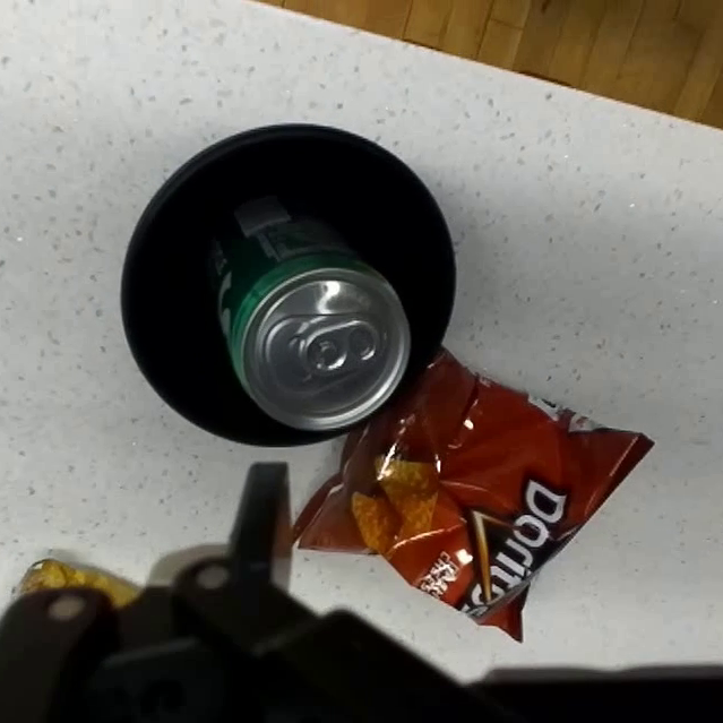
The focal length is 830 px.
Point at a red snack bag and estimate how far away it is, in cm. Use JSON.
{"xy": [482, 471], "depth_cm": 38.0}
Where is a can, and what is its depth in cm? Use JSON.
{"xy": [311, 312], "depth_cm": 25.0}
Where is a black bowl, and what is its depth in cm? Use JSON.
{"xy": [311, 165], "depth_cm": 29.2}
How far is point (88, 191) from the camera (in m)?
0.33
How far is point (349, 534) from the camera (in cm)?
39.9
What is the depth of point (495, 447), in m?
0.38
